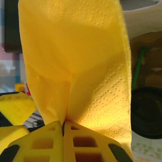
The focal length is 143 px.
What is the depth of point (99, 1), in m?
0.076
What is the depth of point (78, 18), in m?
0.084
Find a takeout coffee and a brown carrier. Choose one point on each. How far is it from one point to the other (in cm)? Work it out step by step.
Takeout coffee: pixel (153, 113), depth ~ 23.3 cm
Brown carrier: pixel (153, 57), depth ~ 32.7 cm
Difference across the image ~ 12.2 cm
Depth difference = 32.7 - 23.3 = 9.4 cm
Straight-line distance = sqrt(difference across the image**2 + depth difference**2) = sqrt(12.2**2 + 9.4**2) = 15.4 cm
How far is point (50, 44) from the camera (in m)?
0.102
